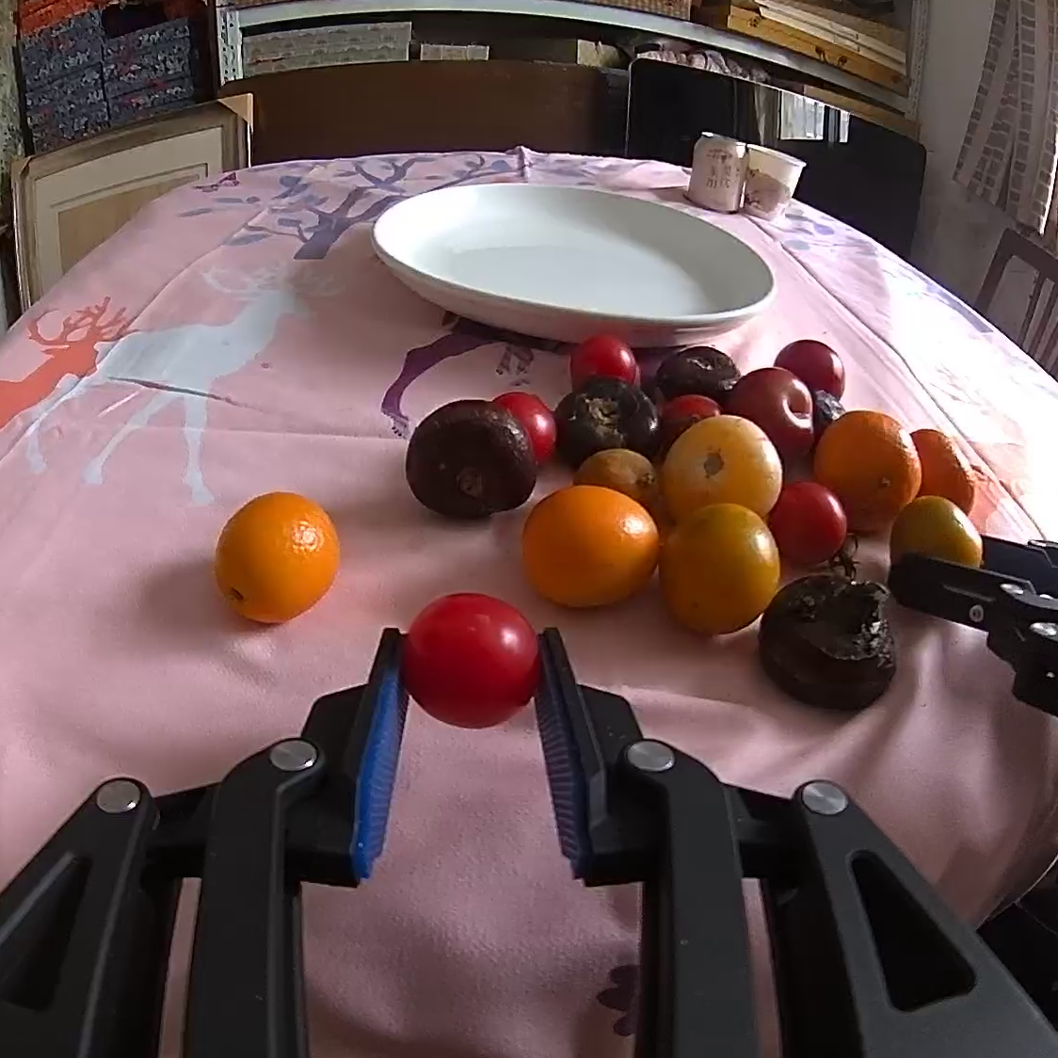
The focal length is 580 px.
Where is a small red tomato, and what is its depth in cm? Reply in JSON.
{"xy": [473, 658], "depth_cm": 10.2}
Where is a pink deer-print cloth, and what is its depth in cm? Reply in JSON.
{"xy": [55, 562], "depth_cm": 16.5}
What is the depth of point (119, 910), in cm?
4.1
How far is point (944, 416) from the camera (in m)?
0.266
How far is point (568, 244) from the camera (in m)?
0.396
